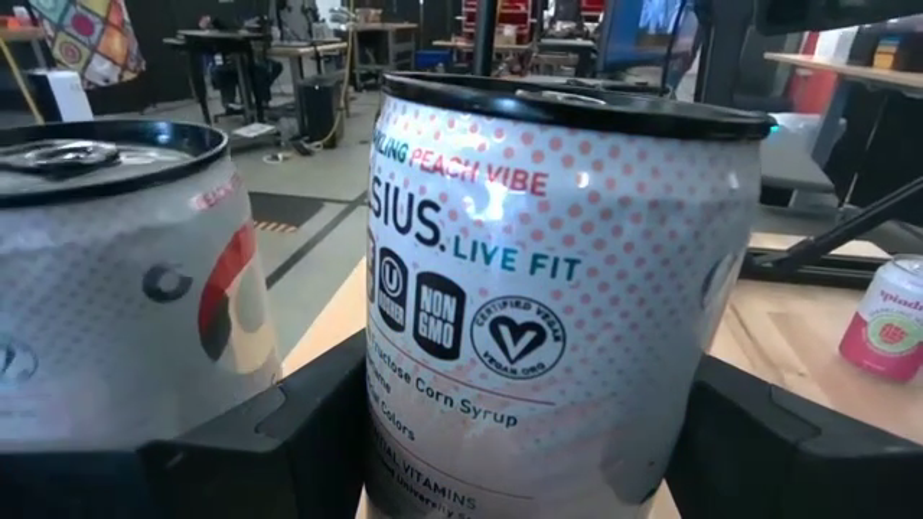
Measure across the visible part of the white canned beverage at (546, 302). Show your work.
True size ≈ 5.4 cm
Opposite edges: (368, 294), (723, 310)
Apparent size = √((723 − 368)² + (310 − 294)²) = 355 px
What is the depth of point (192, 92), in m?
4.903
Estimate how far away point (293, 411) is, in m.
0.065
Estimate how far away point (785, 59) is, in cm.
309.6
